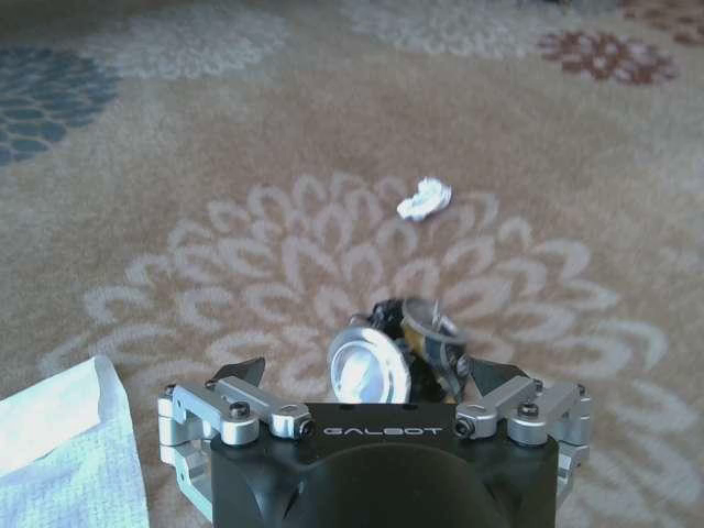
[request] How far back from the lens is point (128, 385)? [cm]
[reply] 29.8 cm
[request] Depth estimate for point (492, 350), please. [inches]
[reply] 12.7 in
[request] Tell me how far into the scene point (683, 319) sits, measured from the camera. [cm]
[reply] 34.2 cm
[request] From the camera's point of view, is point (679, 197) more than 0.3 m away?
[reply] yes
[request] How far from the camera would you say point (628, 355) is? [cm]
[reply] 31.9 cm
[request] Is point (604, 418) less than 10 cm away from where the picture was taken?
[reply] no
